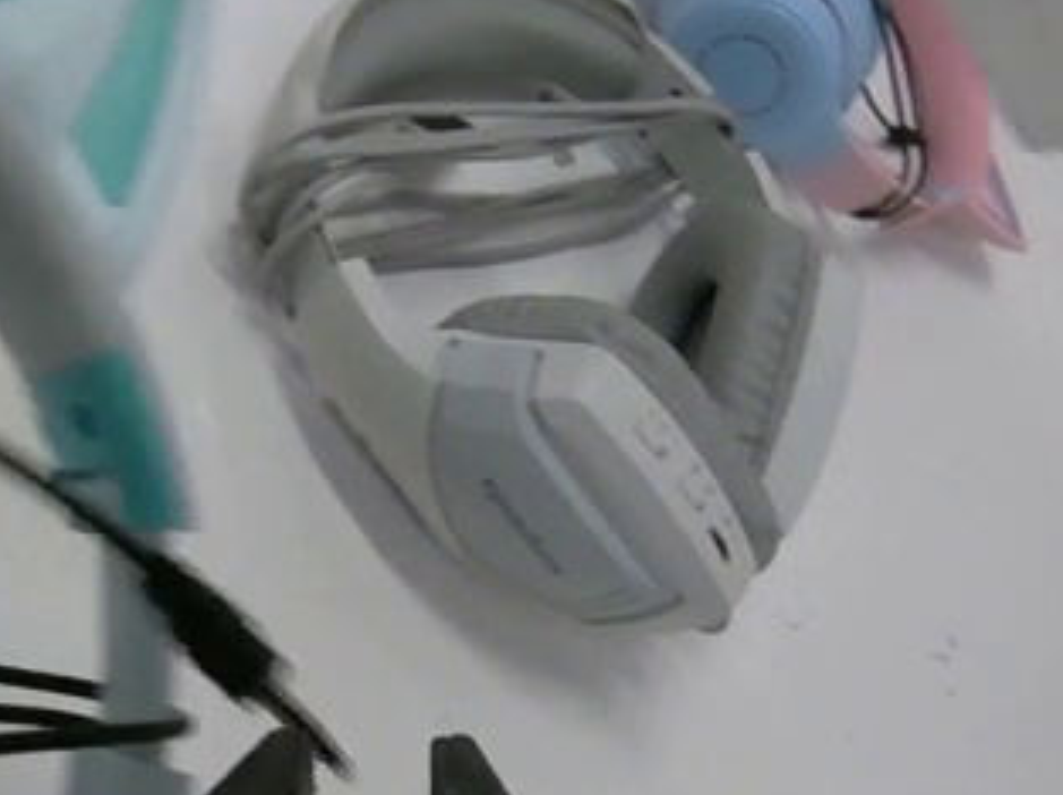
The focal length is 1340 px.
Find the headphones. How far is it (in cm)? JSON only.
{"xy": [613, 460], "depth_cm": 34.9}
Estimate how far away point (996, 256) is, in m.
0.62
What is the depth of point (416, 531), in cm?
41.9
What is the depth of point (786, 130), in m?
0.50
